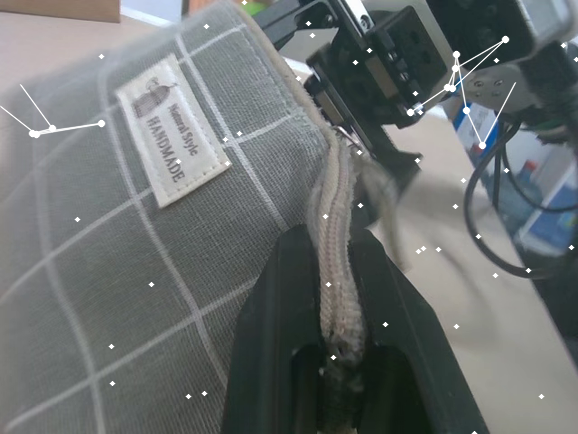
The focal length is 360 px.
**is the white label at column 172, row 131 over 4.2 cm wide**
No

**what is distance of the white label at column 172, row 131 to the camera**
11.4 cm

